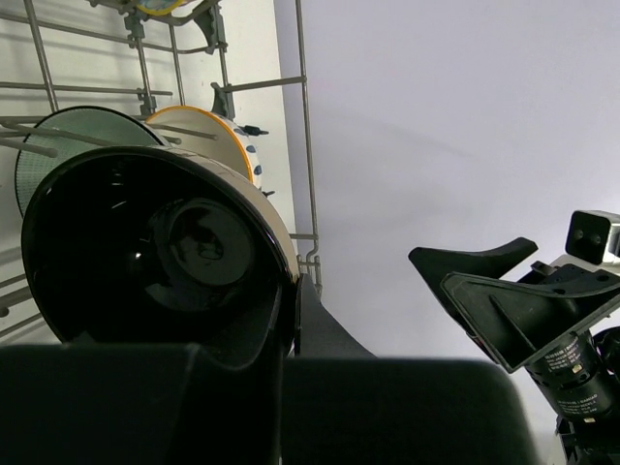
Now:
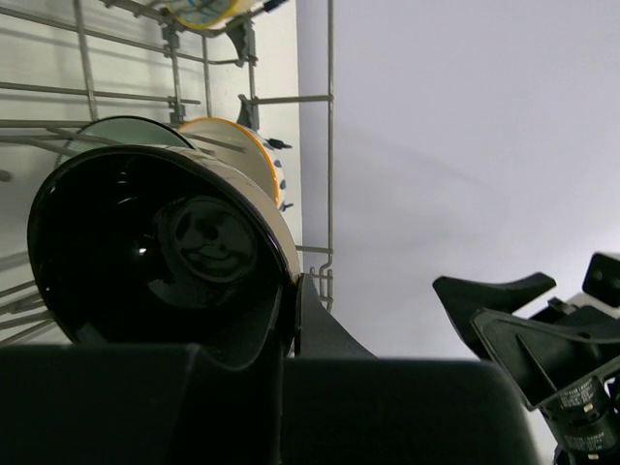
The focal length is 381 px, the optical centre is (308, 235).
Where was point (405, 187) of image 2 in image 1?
[390, 168]
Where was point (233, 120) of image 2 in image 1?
[206, 109]
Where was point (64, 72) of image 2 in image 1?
[22, 67]
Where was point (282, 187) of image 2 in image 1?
[257, 173]
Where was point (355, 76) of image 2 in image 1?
[333, 58]
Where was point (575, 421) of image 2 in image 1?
[566, 384]
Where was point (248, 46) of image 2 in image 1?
[217, 32]
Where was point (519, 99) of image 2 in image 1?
[499, 72]
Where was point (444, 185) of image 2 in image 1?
[429, 164]
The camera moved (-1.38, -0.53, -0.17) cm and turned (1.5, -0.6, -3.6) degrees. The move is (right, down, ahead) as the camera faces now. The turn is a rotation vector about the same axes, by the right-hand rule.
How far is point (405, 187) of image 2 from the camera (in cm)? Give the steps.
Same point in image 1: (390, 168)
Lens distortion: small
Without the rotation = (390, 168) rotated by (-1.5, 0.6, 3.6) degrees = (398, 183)
Parallax in x = 398 − 405 = -7 px, too small to triangulate
Depth by eye ≈ 68.3 cm
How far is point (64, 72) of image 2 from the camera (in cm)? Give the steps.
Same point in image 1: (22, 67)
Lens distortion: small
Without the rotation = (22, 67) rotated by (-1.5, 0.6, 3.6) degrees = (42, 63)
Parallax in x = 42 − 64 = -22 px
Pixels from centre = 42 − 308 = -266 px
Depth = (focal length × move right − pixels from centre × move ahead) / parallax = (381 × (-1.38) − (-266) × (-0.17)) / (-22) = (-525.78 − 45.22) / (-22) = -571 / (-22) = 26.0 cm
